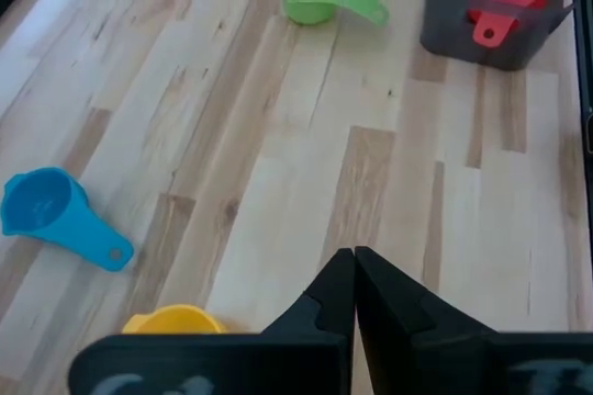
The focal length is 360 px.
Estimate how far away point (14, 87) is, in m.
0.421
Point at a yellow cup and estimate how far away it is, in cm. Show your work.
Pixel: (178, 318)
Endpoints: (130, 319), (215, 319)
Size in pixels = 215 - 130 = 85 px
Real size ≈ 6.3 cm
Depth = focal length × real size / size in pixels = 360 × 6.3 / 85 = 26.7 cm
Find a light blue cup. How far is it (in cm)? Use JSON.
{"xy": [46, 213], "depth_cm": 34.7}
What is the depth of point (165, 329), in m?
0.278
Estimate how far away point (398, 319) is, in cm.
6.4
